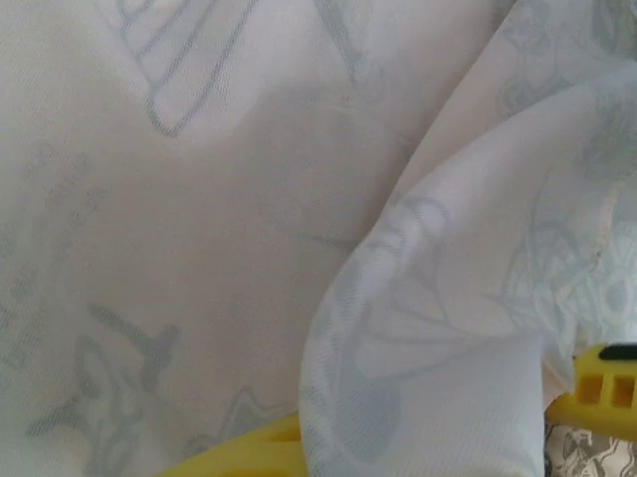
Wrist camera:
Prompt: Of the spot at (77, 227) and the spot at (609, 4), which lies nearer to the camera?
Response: the spot at (77, 227)

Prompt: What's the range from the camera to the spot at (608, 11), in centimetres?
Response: 20.5 centimeters

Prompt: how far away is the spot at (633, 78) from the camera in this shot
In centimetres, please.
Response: 19.6 centimeters

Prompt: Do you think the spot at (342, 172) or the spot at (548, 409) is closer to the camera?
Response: the spot at (342, 172)

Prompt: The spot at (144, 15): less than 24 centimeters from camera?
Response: yes

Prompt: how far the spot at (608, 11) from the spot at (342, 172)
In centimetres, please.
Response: 13.6 centimeters

